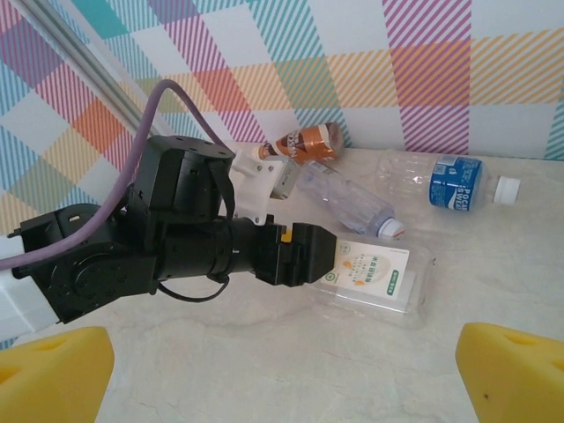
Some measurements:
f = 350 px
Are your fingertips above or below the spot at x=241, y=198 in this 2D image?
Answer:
The fingertips appear below the spot at x=241, y=198 in the 2D image.
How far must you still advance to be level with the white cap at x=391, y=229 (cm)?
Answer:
29.3 centimetres.
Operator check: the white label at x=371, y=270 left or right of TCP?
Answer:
right
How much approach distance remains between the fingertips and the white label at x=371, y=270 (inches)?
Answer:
About 9.7 inches.
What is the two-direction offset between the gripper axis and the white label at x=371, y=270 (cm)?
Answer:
Shift 10.0 centimetres to the right and 15.3 centimetres down.
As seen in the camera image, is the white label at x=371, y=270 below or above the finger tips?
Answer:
In the camera image, the white label at x=371, y=270 is above the finger tips.
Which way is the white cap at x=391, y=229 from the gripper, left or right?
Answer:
For the white cap at x=391, y=229, it's right.
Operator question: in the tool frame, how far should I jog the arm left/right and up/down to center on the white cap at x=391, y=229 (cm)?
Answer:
To center the white cap at x=391, y=229 on the tool axis, the gripper moves 13.2 centimetres to the right and 12.7 centimetres down.
